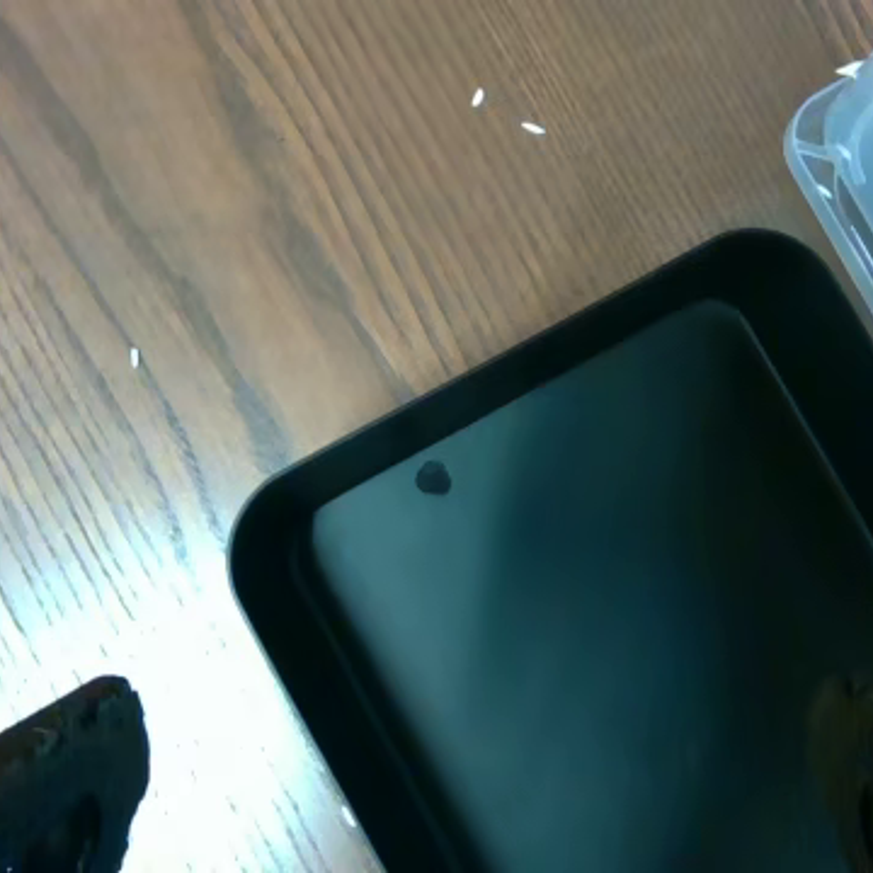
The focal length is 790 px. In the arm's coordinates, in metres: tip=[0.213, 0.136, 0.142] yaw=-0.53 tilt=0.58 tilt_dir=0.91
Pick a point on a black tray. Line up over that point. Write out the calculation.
Black tray: pixel (665, 605)
Spot straight below the gripper: (428, 602)
Offset right in the picture: about 0.077 m
Offset up in the picture: about 0.000 m
Picture right, in the arm's axes = (cos(yaw), sin(yaw)) = (cos(-0.53), sin(-0.53)) = (0.863, -0.506)
Picture up, in the arm's axes = (-sin(yaw), cos(yaw)) = (0.506, 0.863)
Move = offset right * picture right + offset up * picture up = 0.077 * (0.863, -0.506) + 0.000 * (0.506, 0.863) = (0.066, -0.039) m
Goal = tip + move = (0.213, 0.136) + (0.066, -0.039) = (0.279, 0.097) m
Distance to move = sqrt(0.066^2 + (-0.039)^2) = 0.077 m
Lined up before moving (within 0.02 m)? 0.077 >= 0.02, so no
